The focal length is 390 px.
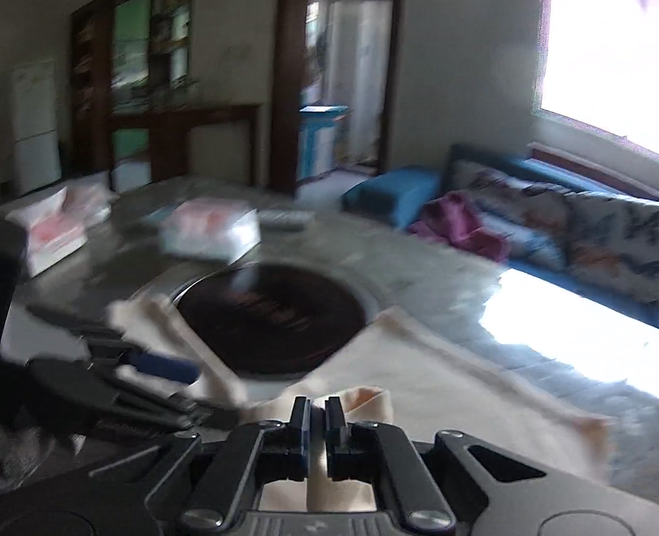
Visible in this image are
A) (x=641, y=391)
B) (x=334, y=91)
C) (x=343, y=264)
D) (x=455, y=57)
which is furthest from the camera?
(x=334, y=91)

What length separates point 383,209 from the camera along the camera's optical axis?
4.549 ft

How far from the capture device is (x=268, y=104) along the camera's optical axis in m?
2.447

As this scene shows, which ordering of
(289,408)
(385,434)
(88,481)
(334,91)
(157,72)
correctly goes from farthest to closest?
(334,91) > (157,72) > (289,408) > (385,434) > (88,481)

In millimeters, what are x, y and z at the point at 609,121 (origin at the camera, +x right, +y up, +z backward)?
(1914, 1067, -1996)

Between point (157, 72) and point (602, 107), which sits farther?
point (157, 72)

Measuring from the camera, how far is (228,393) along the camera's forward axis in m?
0.309

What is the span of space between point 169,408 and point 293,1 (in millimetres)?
2663

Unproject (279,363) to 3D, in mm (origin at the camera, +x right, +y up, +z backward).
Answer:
(-49, -93, -366)

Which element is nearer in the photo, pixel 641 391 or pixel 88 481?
pixel 88 481

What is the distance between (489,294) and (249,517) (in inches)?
20.91

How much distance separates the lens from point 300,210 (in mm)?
762

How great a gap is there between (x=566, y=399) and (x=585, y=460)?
87mm

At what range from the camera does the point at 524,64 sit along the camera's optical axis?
161.5cm

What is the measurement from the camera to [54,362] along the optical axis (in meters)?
0.164

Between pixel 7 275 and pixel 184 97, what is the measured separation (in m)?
2.777

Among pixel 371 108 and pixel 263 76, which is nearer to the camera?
pixel 263 76

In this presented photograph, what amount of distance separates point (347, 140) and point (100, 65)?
3.040 meters

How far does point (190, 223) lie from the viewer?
52.3cm

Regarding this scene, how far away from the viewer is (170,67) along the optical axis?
2951 millimetres

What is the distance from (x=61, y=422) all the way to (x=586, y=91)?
2.981m

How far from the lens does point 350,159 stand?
450.2 cm

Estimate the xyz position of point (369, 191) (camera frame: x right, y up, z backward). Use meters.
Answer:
(0.149, 0.288, -1.425)
